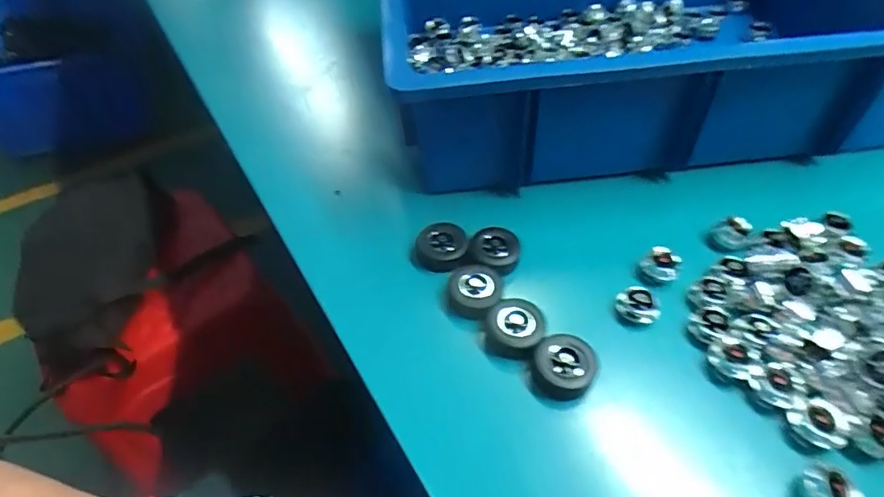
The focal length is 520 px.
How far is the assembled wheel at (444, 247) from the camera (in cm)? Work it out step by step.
Endpoints: (413, 246), (468, 246)
Real span: about 4.0 cm
Span in pixels = 468 - 413 = 55 px
Depth = focal length * real span / span in pixels = 520 * 4.0 / 55 = 37.8 cm
